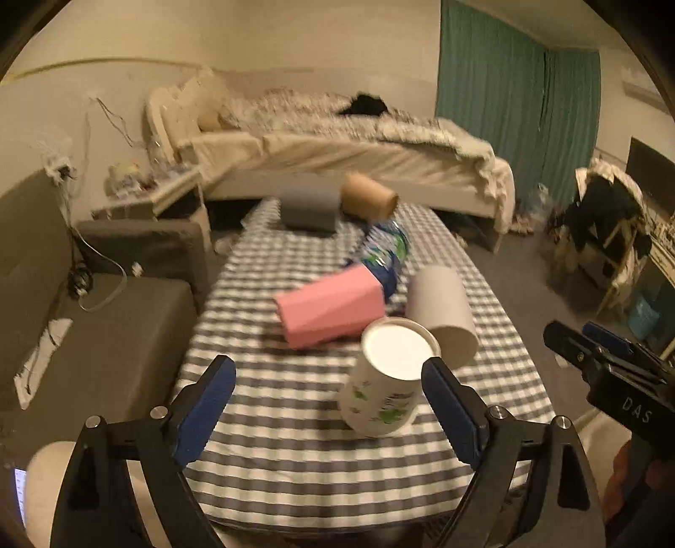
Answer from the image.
Query: For this image, determine the depth of the bed @ [338, 148]. Tell me briefly.
Result: Close to 112.8 centimeters.
Query: Depth of the checked table @ [295, 464] from the viewer? Tell me briefly.
Result: Close to 16.3 centimeters.
Query: Find out if pixel [298, 173] is farther than 60 centimeters from the camera
(yes/no)
Result: Yes
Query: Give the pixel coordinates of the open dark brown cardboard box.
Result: This image doesn't seem to have an open dark brown cardboard box in it.
